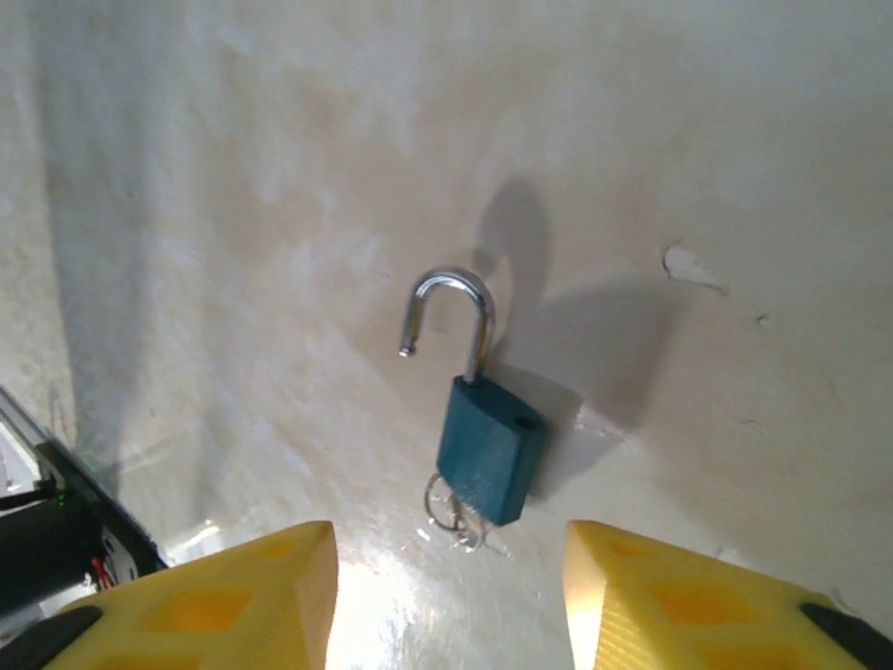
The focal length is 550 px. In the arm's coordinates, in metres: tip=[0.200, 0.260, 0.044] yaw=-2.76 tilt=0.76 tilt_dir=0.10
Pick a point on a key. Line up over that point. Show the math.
Key: at (454, 515)
Spot straight below the gripper: (544, 483)
Gap right in the picture: about -0.030 m
Gap up in the picture: about -0.023 m
Picture right, in the arm's axes = (cos(yaw), sin(yaw)) = (cos(-2.76), sin(-2.76)) = (-0.928, -0.372)
Picture up, in the arm's axes = (-sin(yaw), cos(yaw)) = (0.372, -0.928)
Move = gap right * picture right + gap up * picture up = -0.030 * (-0.928, -0.372) + (-0.023) * (0.372, -0.928) = (0.019, 0.033) m
Target = tip + move = (0.200, 0.260) + (0.019, 0.033) = (0.219, 0.293) m
Distance to move = sqrt(0.019^2 + 0.033^2) = 0.038 m
Already lined up (within 0.02 m)? 0.038 >= 0.02, so no
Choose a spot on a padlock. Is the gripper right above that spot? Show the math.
Padlock: at (489, 447)
Spot straight below the gripper: (544, 483)
Gap right in the picture: about -0.010 m
Gap up in the picture: about 0.007 m
Picture right, in the arm's axes = (cos(yaw), sin(yaw)) = (cos(-2.76), sin(-2.76)) = (-0.928, -0.372)
Picture up, in the arm's axes = (-sin(yaw), cos(yaw)) = (0.372, -0.928)
Move = gap right * picture right + gap up * picture up = -0.010 * (-0.928, -0.372) + 0.007 * (0.372, -0.928) = (0.012, -0.003) m
Target = tip + move = (0.200, 0.260) + (0.012, -0.003) = (0.212, 0.257) m
Distance to move = sqrt(0.012^2 + (-0.003)^2) = 0.012 m
Lined up (within 0.02 m)? 0.012 < 0.02, so yes
